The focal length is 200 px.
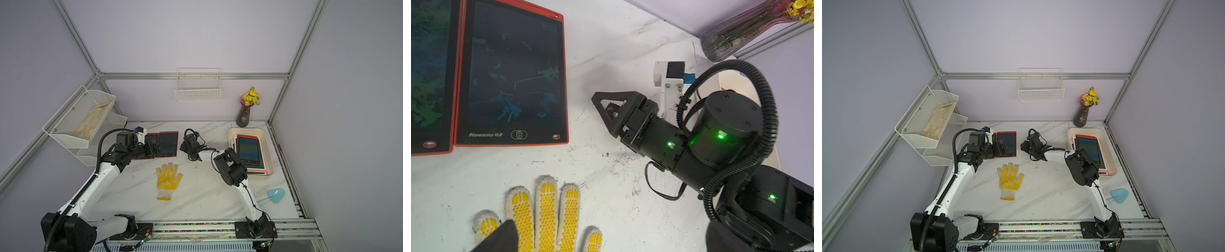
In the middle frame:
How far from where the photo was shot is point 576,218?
0.961 feet

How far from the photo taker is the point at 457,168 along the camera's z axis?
24.0 centimetres

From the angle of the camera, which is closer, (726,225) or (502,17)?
(726,225)

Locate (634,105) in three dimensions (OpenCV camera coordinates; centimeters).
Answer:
(3.2, -2.8, 27.7)

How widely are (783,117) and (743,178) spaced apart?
645 millimetres

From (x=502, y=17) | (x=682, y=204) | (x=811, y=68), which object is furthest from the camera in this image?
(x=811, y=68)

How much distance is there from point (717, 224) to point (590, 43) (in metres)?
0.363

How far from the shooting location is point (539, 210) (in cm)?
26.9

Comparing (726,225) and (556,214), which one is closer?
(726,225)

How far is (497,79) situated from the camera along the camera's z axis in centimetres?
27.9

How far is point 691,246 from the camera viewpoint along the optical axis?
0.415 metres

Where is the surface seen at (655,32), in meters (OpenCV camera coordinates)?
(0.113, -0.229, 0.504)

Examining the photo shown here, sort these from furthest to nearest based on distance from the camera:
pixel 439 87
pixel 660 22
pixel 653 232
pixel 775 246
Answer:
pixel 660 22, pixel 653 232, pixel 439 87, pixel 775 246

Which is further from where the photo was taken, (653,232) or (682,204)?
(682,204)

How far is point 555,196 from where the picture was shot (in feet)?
0.939

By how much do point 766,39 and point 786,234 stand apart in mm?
735

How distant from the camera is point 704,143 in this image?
21.4 cm

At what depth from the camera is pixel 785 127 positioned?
65.9 cm

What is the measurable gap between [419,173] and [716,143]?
1.057 ft

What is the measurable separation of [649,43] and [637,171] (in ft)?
0.962

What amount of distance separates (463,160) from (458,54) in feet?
0.426

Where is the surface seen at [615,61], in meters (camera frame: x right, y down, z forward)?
(0.006, -0.126, 0.408)

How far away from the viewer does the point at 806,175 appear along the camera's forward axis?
61.3 cm
